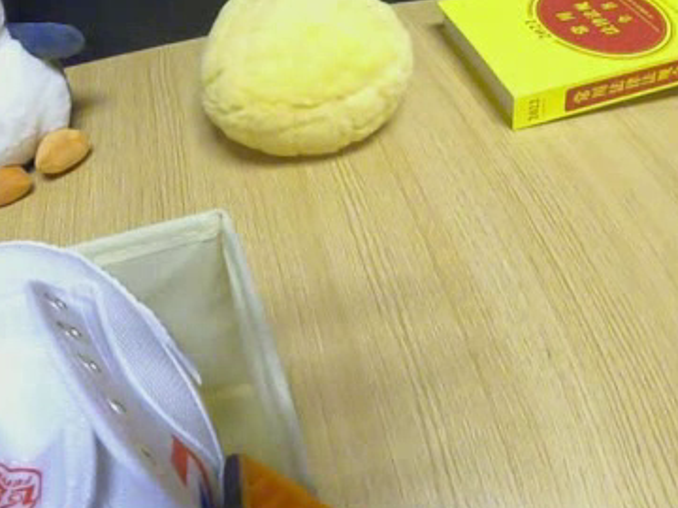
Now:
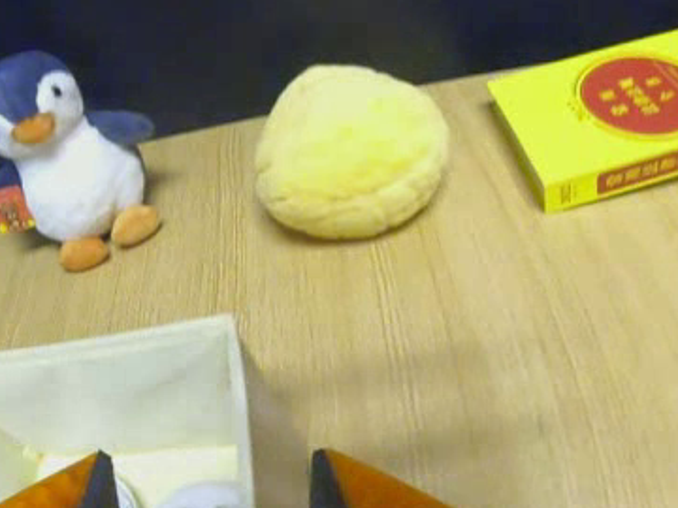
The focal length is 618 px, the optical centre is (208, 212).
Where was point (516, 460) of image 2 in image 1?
[526, 385]
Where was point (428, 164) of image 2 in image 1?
[397, 71]
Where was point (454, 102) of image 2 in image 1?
[405, 22]
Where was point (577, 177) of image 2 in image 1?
[545, 92]
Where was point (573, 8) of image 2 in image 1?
out of view
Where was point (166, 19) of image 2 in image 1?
out of view
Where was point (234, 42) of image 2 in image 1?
out of view
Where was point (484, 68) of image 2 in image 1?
out of view
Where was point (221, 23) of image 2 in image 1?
out of view
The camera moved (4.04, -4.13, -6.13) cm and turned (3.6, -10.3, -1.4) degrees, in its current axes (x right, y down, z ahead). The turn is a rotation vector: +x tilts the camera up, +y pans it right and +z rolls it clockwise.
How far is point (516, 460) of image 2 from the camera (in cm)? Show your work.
Match in image 1: (526, 385)
Lens distortion: too large to triangulate
Estimated depth ≈ 33.2 cm
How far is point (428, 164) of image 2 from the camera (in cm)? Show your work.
Match in image 1: (397, 71)
Lens distortion: too large to triangulate
Estimated depth ≈ 46.5 cm
